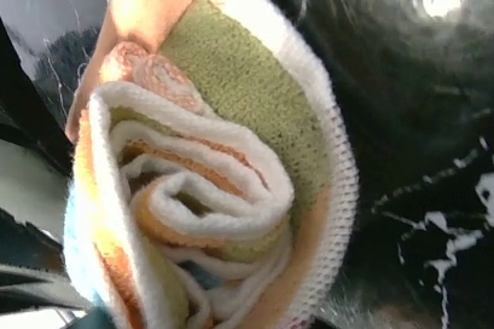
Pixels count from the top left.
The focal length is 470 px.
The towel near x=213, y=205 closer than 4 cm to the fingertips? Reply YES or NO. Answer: NO
